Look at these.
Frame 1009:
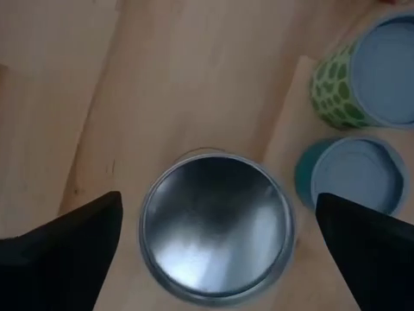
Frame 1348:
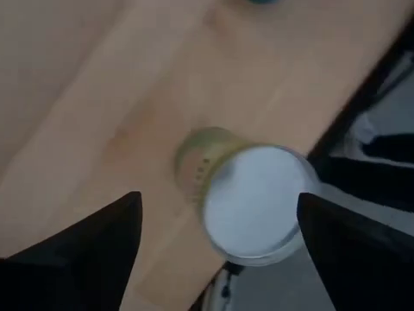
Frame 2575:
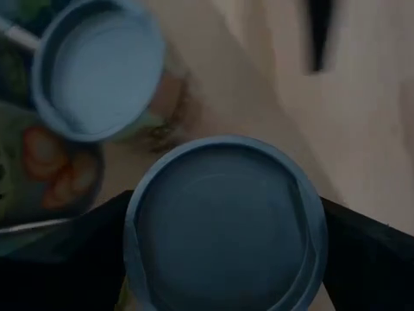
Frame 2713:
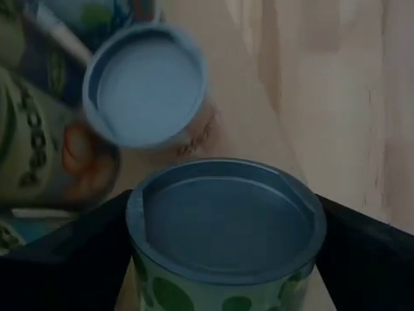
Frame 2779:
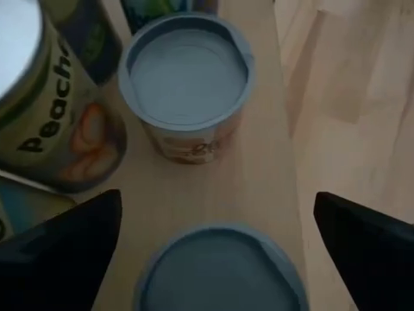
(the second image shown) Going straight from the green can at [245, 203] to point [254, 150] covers 30 millimetres.
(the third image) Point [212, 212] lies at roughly 94 millimetres from the camera.
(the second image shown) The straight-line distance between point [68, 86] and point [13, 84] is 36 millimetres.
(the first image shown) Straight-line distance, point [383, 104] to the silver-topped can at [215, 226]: 129 millimetres.
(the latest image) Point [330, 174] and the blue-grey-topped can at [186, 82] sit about 248 millimetres from each other.
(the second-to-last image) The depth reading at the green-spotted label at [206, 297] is 66 millimetres.
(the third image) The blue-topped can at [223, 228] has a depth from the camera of 92 millimetres.
